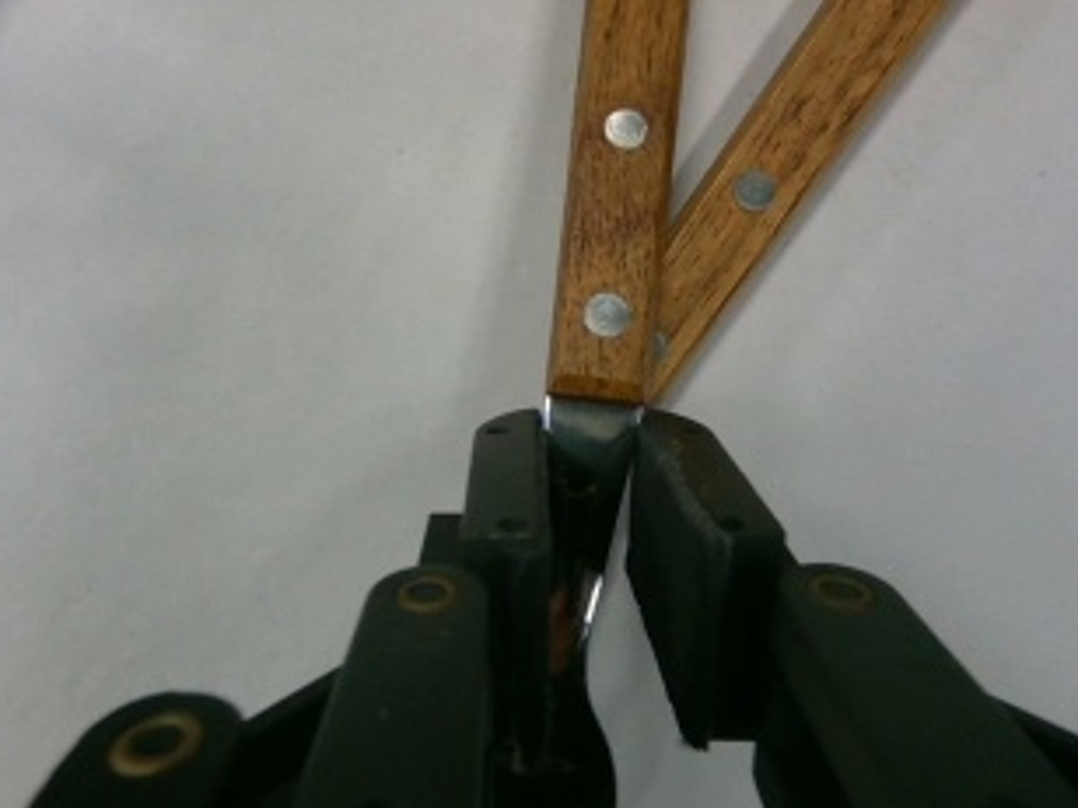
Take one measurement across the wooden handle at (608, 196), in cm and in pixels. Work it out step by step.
Physical span ≈ 1.3 cm
Endpoints: (570, 193), (667, 203)
Span in the image = √((667 - 570)² + (203 - 193)²) = 98 px
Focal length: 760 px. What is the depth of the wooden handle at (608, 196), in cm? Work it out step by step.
Distance from the camera = focal length · physical span / span in the image = 760 · 1.3 / 98 = 10.1 cm
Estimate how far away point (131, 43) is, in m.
0.122
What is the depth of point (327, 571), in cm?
11.7
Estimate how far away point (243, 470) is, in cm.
11.8
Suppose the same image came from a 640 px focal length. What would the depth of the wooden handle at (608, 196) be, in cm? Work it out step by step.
Distance from the camera = focal length · physical span / span in the image = 640 · 1.3 / 98 = 8.5 cm
